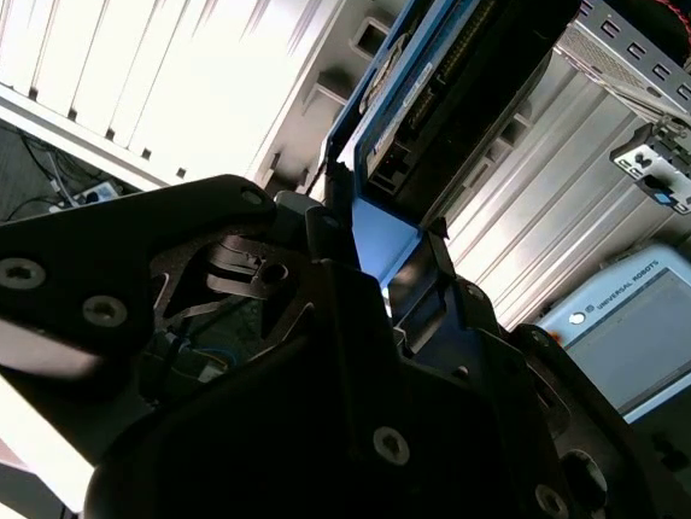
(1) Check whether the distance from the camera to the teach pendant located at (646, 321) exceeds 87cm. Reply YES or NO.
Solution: NO
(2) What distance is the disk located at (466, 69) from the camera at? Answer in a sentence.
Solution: The estimated depth of the disk located at (466, 69) from the camera is 12.5cm.
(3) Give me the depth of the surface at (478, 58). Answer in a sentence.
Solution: The distance from the camera to the surface at (478, 58) comes out to 12.4cm.
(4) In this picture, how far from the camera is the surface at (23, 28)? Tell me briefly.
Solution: The surface at (23, 28) appears at a camera distance of 43.1cm.
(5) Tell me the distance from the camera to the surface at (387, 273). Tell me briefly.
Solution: The surface at (387, 273) is at a depth of 14.3cm.
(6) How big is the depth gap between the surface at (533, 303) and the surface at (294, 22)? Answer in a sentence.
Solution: The surface at (533, 303) is farther from the camera than the surface at (294, 22) by 16.5cm.
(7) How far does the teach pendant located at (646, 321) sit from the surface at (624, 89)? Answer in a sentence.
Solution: A string stretched from the surface at (624, 89) to the teach pendant located at (646, 321) would measure 30.8cm.
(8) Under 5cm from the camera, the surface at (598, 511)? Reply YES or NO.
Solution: NO
